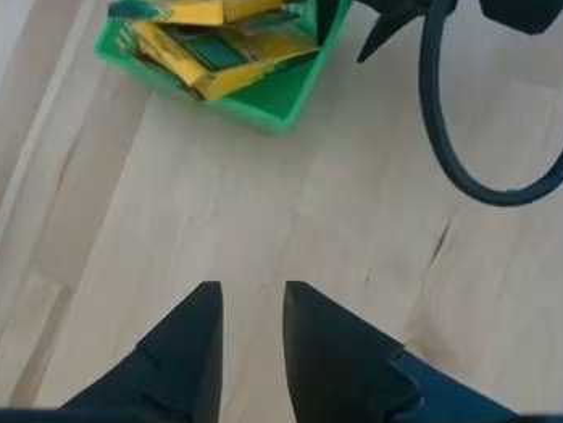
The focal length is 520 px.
In the depth comparison of the spot at (10, 62) and the spot at (337, 12), the closer one is the spot at (337, 12).
In the depth comparison of the spot at (7, 199) and the spot at (136, 33), the closer one is the spot at (136, 33).
Relative to the camera, the spot at (113, 275) sits at a depth of 39 centimetres.
